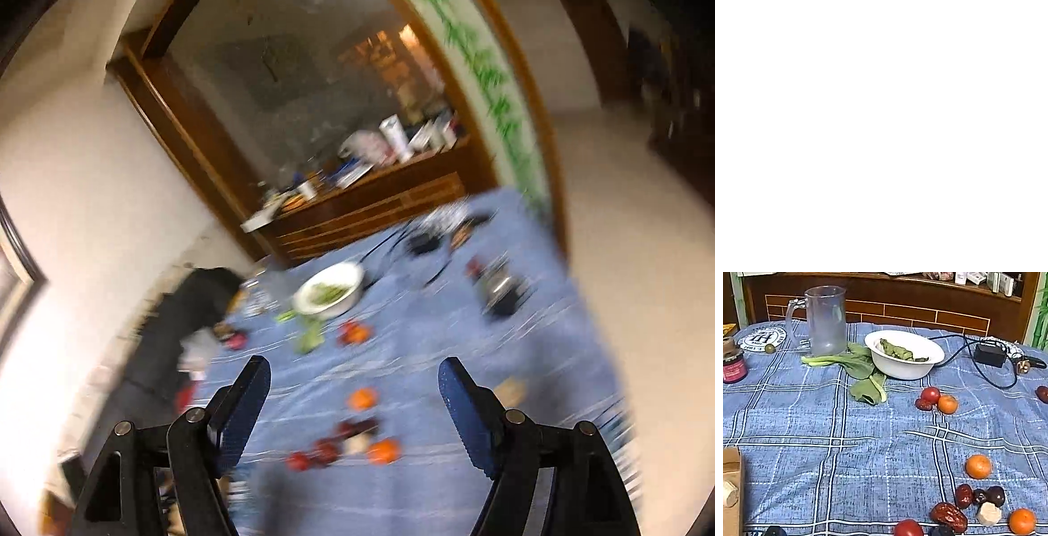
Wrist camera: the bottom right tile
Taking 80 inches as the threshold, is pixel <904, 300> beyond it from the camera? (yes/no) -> no
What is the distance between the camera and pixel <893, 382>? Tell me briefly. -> 20.8 inches.
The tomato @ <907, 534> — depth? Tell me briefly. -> It's 10.4 inches away.
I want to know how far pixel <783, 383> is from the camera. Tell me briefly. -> Maybe 20.2 inches.
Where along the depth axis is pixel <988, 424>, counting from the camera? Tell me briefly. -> Somewhere near 17.2 inches.
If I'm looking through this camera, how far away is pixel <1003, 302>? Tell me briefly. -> Estimated at 37.5 inches.
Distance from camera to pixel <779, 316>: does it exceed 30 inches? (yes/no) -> yes
